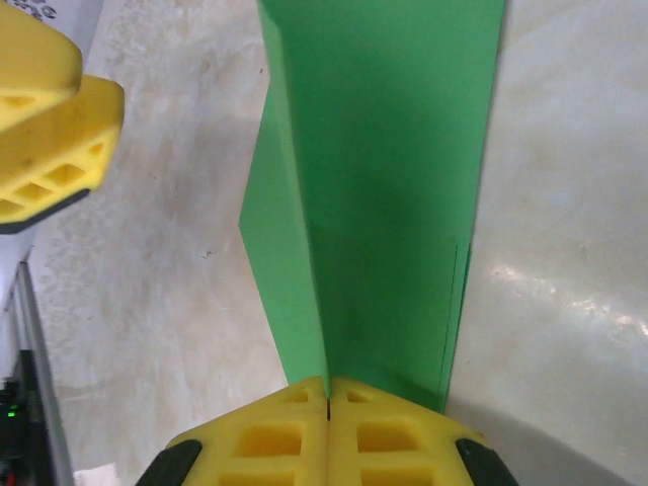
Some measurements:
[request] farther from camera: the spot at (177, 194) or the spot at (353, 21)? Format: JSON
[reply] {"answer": "spot at (177, 194)"}
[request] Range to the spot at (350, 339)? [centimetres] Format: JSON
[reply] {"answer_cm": 10.8}
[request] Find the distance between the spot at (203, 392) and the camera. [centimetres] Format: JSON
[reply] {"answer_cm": 16.0}
